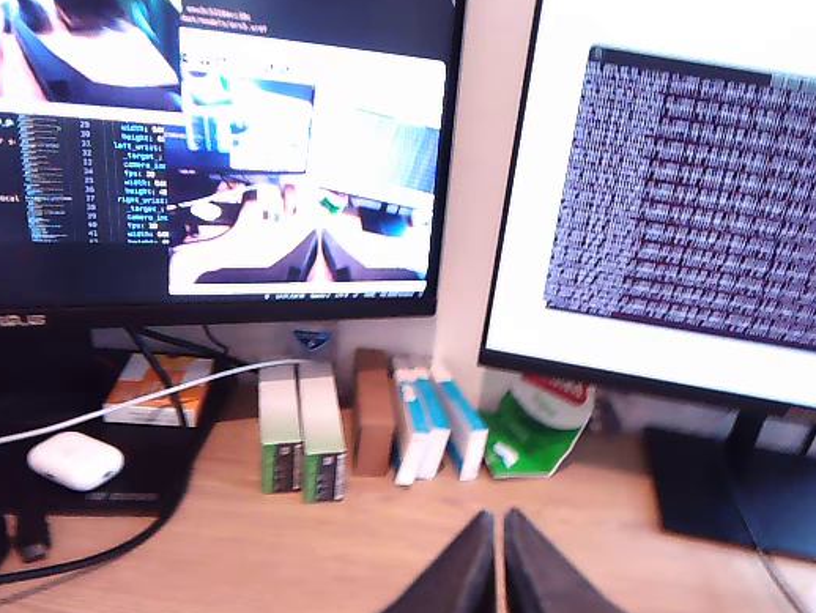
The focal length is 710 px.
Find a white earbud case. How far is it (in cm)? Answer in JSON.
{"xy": [74, 457], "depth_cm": 54.3}
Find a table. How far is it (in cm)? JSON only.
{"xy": [273, 572], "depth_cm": 51.0}
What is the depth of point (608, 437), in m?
0.751
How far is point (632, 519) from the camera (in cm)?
62.7
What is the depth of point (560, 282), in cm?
58.0
